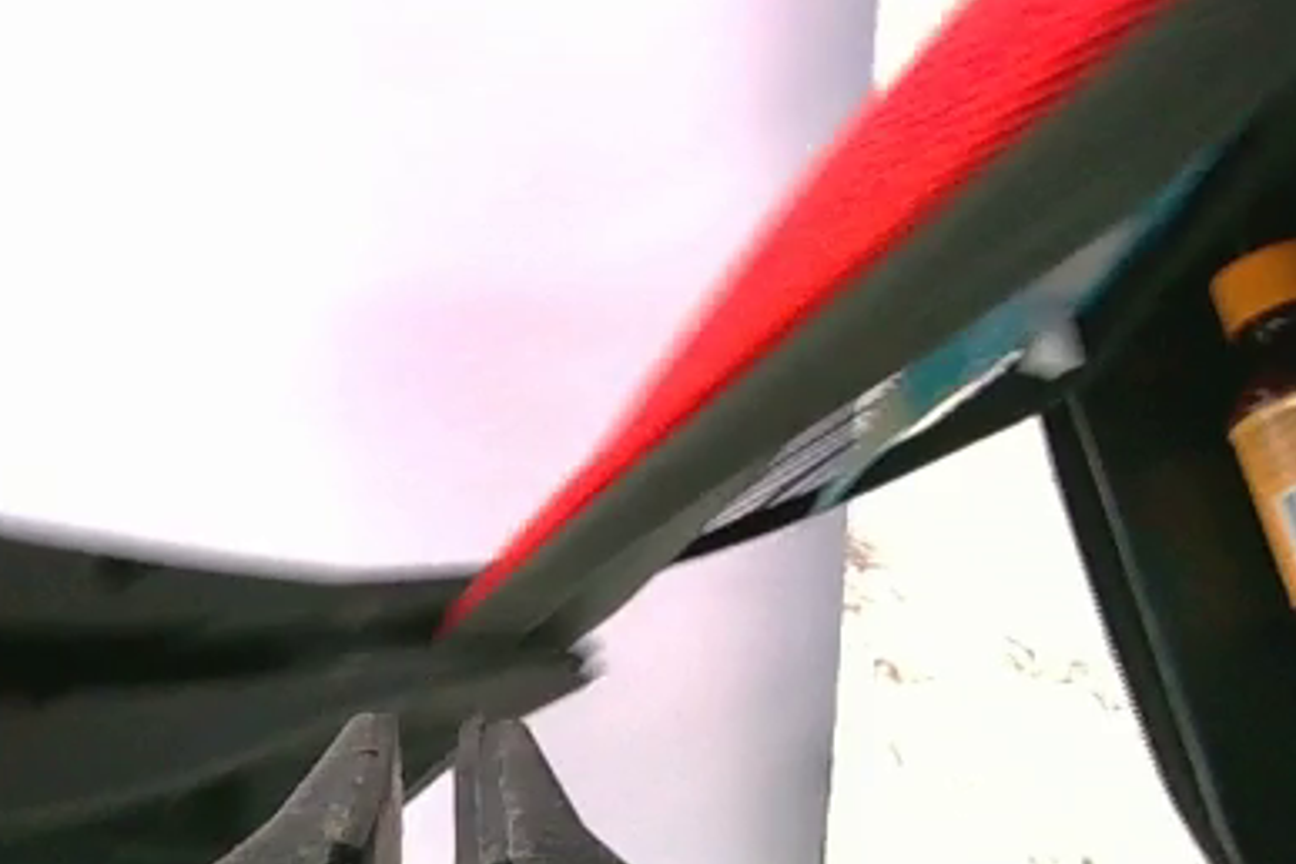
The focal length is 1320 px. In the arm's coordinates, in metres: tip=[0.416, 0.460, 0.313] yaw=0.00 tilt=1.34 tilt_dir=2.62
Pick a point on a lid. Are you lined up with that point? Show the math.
Lid: at (1284, 272)
Spot straight below the gripper: right of the image
Offset right in the image ≈ -0.136 m
Offset up in the image ≈ 0.023 m
Image right, in the arm's axes = (cos(yaw), sin(yaw)) = (cos(0.00), sin(0.00)) = (1.000, 0.000)
Image up, in the arm's axes = (-sin(yaw), cos(yaw)) = (0.000, 1.000)
Move = offset right * image right + offset up * image up = -0.136 * (1.000, 0.000) + 0.023 * (0.000, 1.000) = (-0.136, 0.023) m
Goal = tip + move = (0.416, 0.460) + (-0.136, 0.023) = (0.280, 0.483) m
Length of the move = sqrt((-0.136)^2 + 0.023^2) = 0.138 m
Lined up (within 0.02 m)? 0.138 >= 0.02, so no
